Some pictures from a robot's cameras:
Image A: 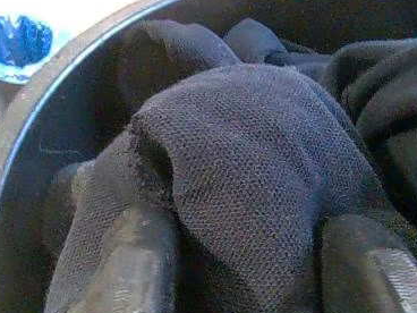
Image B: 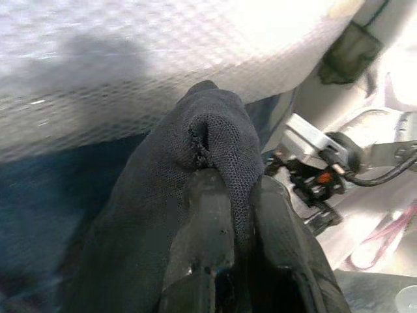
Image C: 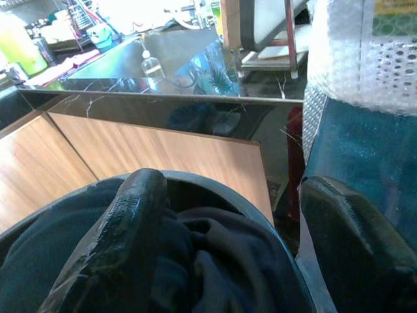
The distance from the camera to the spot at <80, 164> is 128.4 centimetres.
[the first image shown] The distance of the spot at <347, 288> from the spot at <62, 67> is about 14.1 centimetres.
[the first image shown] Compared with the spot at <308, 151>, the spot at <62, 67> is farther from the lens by 8.0 centimetres.
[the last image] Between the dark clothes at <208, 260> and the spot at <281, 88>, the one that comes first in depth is the dark clothes at <208, 260>.
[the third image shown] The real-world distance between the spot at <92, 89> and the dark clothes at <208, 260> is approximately 80.4 centimetres.
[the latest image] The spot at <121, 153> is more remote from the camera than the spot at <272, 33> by 57.1 centimetres.
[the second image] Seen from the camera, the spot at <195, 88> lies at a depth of 12.8 centimetres.
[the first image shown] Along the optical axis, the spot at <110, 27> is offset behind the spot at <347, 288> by 10.8 centimetres.
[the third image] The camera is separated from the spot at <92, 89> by 80.1 centimetres.
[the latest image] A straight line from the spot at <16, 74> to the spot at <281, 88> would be 121.8 centimetres long.
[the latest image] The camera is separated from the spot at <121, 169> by 108.5 centimetres.
